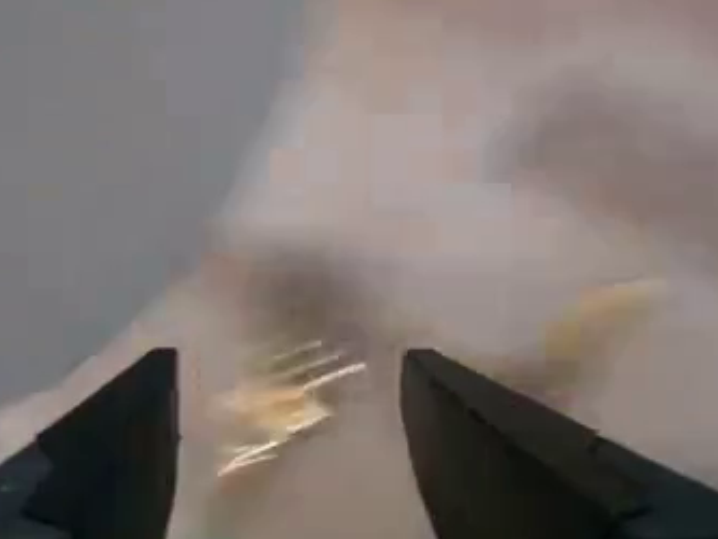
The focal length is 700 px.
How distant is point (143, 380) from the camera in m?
0.09

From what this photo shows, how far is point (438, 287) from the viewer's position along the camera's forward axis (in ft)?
0.62

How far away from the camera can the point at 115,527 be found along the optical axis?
6.5cm

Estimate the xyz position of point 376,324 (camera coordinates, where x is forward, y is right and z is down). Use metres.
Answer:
(0.194, 0.004, 0.015)

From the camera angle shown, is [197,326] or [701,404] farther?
[197,326]

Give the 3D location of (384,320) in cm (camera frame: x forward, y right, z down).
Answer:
(19.3, 0.6, 1.4)

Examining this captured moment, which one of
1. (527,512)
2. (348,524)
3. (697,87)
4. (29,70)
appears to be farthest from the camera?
(29,70)

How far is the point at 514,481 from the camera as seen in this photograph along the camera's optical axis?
0.08 meters

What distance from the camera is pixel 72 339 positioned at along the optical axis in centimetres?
21.7

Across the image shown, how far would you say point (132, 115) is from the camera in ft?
0.69

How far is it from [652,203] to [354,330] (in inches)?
3.08

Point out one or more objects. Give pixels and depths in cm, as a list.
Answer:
- gold fork (279,402): 20.1 cm

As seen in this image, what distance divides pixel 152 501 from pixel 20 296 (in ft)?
0.55

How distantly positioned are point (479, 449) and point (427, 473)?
0.66 inches

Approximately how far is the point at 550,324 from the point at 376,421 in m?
0.05

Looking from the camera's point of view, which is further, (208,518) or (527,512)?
(208,518)

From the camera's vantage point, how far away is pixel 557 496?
0.07 metres

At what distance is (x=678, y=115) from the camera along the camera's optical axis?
176 mm
